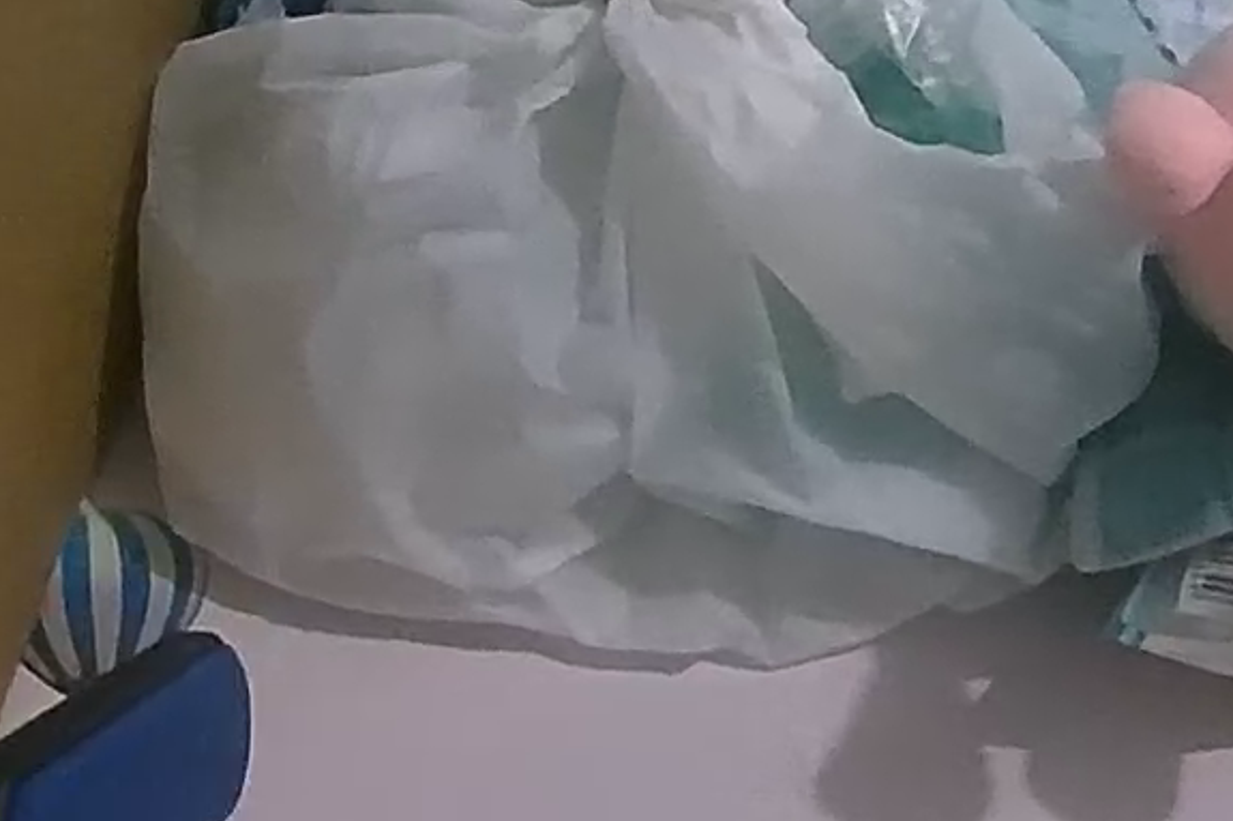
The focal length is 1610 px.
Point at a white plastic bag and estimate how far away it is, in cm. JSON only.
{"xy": [545, 290], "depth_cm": 26.6}
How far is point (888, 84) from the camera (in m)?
0.28
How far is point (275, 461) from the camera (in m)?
0.27
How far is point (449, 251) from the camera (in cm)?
26.0
